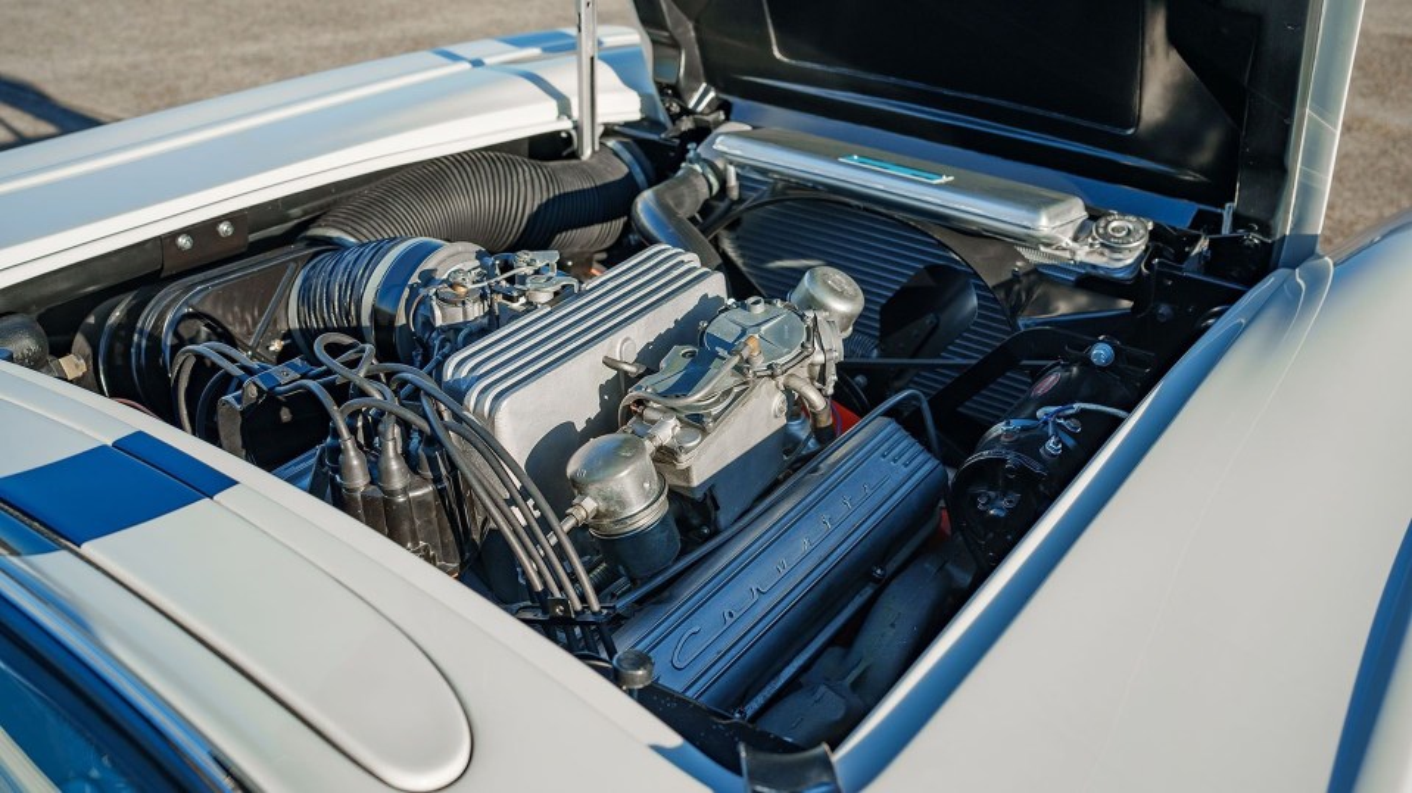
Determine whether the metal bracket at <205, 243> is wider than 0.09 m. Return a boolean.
false

